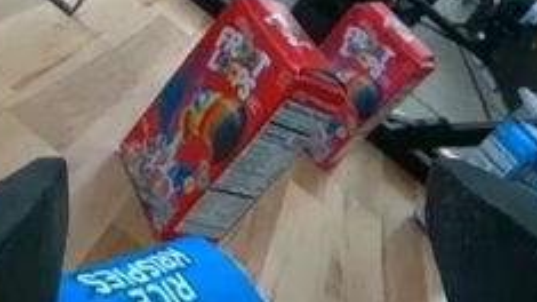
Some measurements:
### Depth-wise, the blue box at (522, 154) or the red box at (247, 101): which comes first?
The red box

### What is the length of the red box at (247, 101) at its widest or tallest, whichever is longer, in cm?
Approximately 12.6 cm

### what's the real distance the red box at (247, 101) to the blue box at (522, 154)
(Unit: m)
Approximately 0.335 m

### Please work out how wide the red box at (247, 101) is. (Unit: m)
Approximately 0.081 m

